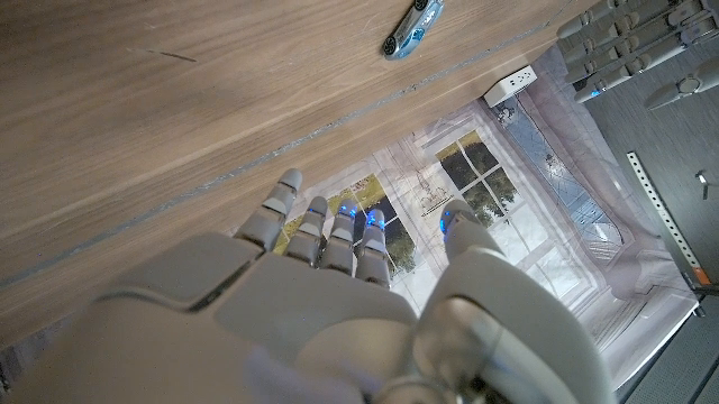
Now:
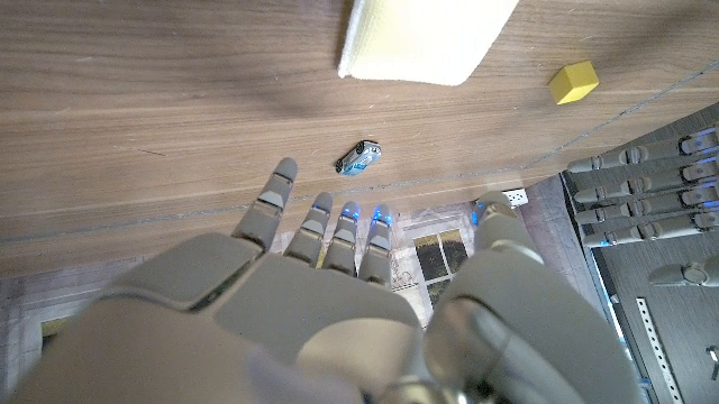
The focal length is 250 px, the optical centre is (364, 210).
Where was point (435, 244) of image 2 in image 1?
[457, 152]
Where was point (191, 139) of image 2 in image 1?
[230, 15]
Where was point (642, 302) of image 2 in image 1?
[632, 156]
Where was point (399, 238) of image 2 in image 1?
[421, 158]
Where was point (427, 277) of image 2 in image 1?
[460, 186]
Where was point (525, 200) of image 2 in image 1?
[533, 77]
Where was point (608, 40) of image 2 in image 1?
out of view
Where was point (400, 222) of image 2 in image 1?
[417, 142]
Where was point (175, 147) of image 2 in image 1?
[209, 38]
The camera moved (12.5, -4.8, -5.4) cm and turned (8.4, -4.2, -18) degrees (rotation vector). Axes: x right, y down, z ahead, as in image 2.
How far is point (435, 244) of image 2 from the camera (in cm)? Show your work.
Same point in image 1: (457, 152)
Lens distortion: small
Corrected for the turn = (457, 152) rotated by (-8.4, 4.2, 18) degrees = (485, 223)
Parallax in x = 485 - 435 = 50 px
Pixels from centre = 485 - 364 = 121 px
Depth = (focal length * move right - pixels from centre * move ahead) / parallax = (250 * 12.5 - 121 * (-5.4)) / 50 = (3125 - (-653.4)) / 50 = 3778.4 / 50 = 75.6 cm
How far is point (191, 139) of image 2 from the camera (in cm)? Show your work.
Same point in image 1: (230, 15)
Lens distortion: small, but non-square pixels can throw off triangulation
Depth ≈ 23.5 cm
